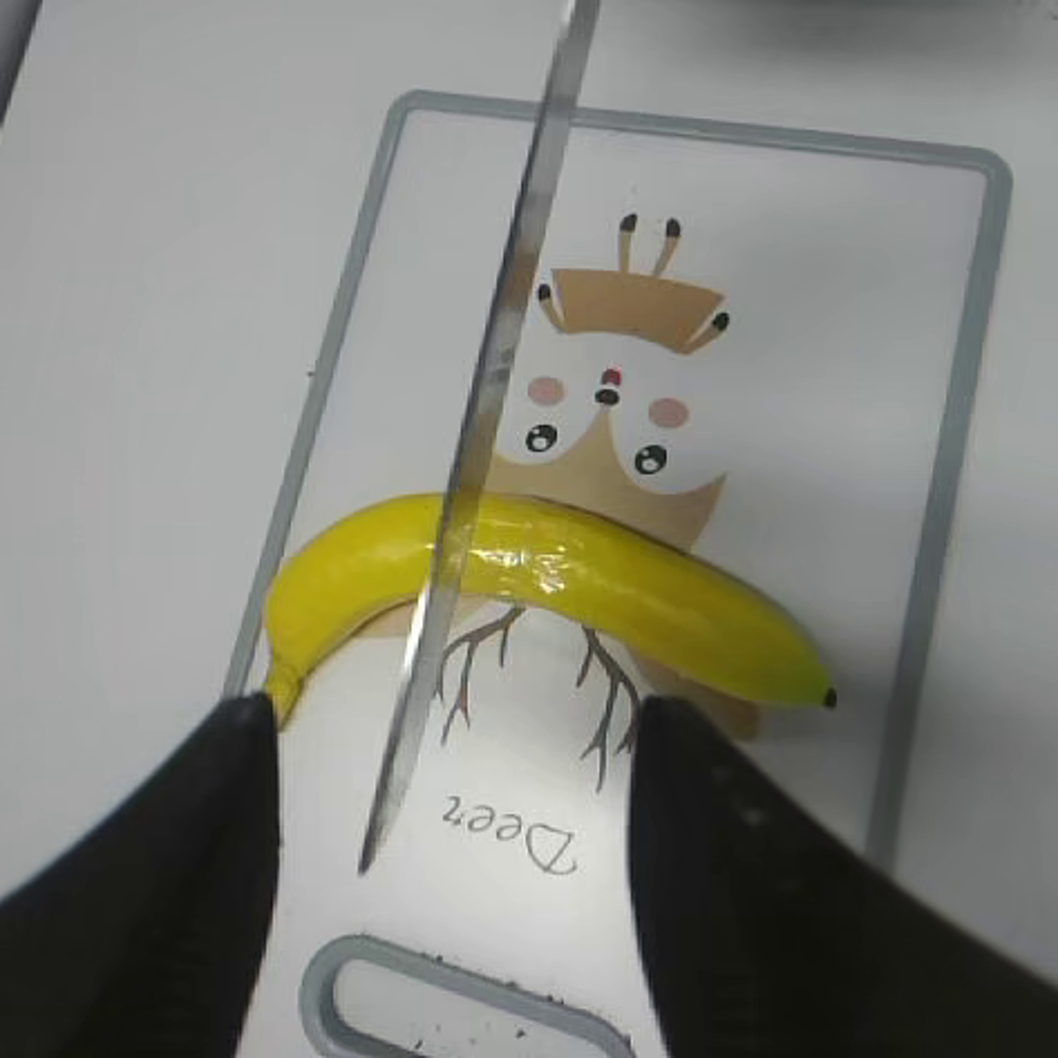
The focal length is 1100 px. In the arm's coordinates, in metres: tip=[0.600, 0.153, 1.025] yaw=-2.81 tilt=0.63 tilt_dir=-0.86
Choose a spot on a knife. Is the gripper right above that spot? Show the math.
Knife: at (408, 754)
Going straight down, the gripper lands at: (639, 755)
Gap right in the image ≈ -0.077 m
Gap up in the image ≈ -0.001 m
Image right, in the arm's axes = (cos(yaw), sin(yaw)) = (cos(-2.81), sin(-2.81)) = (-0.946, -0.326)
Image up, in the arm's axes = (-sin(yaw), cos(yaw)) = (0.326, -0.946)
Move = gap right × image right + gap up × image up = -0.077 × (-0.946, -0.326) + (-0.001) × (0.326, -0.946) = (0.073, 0.026) m
Target = tip + move = (0.600, 0.153) + (0.073, 0.026) = (0.673, 0.179) m
Length of the move = √(0.073² + 0.026²) = 0.077 m
Lined up (within 0.02 m)? 0.077 ≥ 0.02, so no
